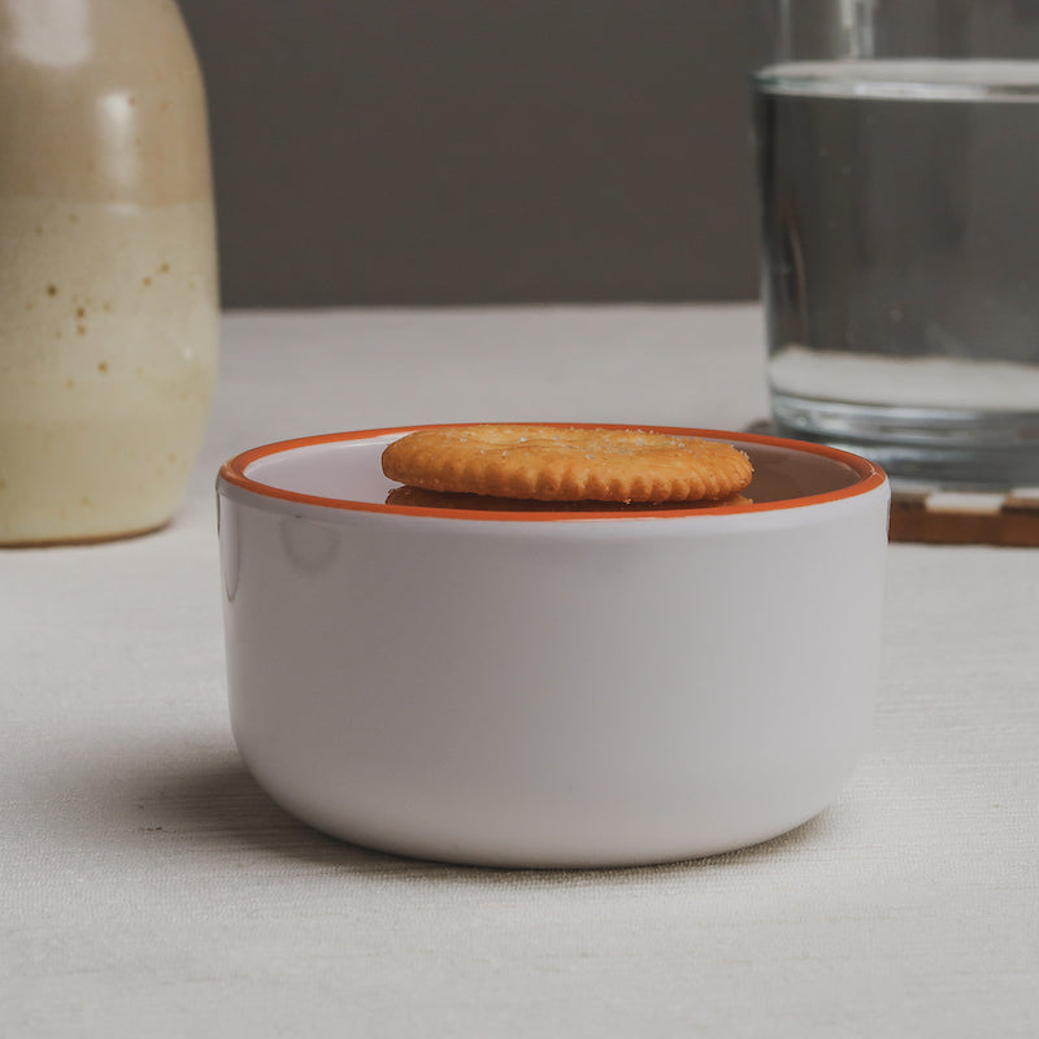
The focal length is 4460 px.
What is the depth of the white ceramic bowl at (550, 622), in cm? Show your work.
Endpoints: (225, 647), (879, 647)
Physical span ~ 7.5 cm
Span in pixels = 879 - 225 = 654 px
Distance = focal length * physical span / span in pixels = 4460 * 7.5 / 654 = 51.1 cm
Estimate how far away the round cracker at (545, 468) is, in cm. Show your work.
Endpoints: (381, 458), (752, 468)
Physical span ~ 4.3 cm
Span in pixels = sqrt((752 - 381)**2 + (468 - 458)**2) = 371 px
Distance = focal length * physical span / span in pixels = 4460 * 4.3 / 371 = 51.7 cm
